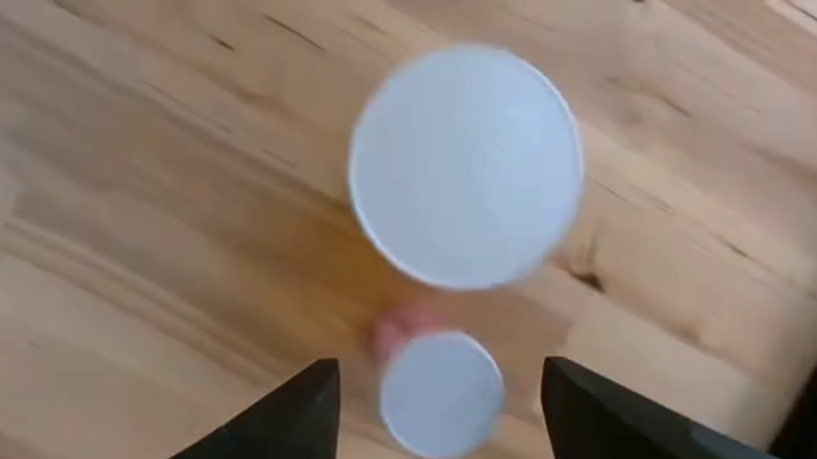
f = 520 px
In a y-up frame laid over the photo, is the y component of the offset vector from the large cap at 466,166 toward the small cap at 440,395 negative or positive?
Negative.

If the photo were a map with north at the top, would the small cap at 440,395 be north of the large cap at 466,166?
No.

